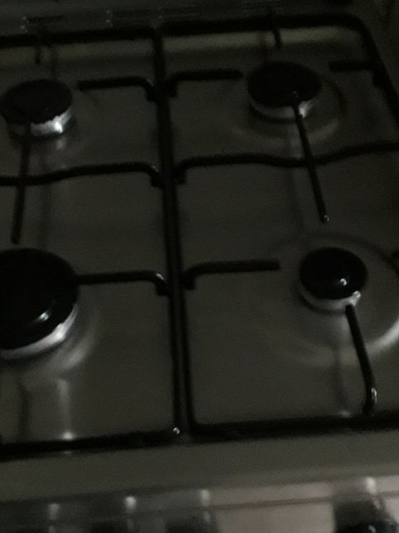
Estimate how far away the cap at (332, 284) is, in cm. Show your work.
Edges: (297, 278), (367, 278)
Physical span ≈ 5.3 cm
Span in pixels = 367 − 297 = 70 px
Focal length ≈ 640 px
Depth = focal length × physical span ÷ span in pixels = 640 × 5.3 ÷ 70 = 48.5 cm
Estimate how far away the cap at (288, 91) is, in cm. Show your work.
Edges: (246, 90), (321, 90)
Physical span ≈ 7.2 cm
Span in pixels = 321 − 246 = 75 px
Depth = focal length × physical span ÷ span in pixels = 640 × 7.2 ÷ 75 = 61.4 cm
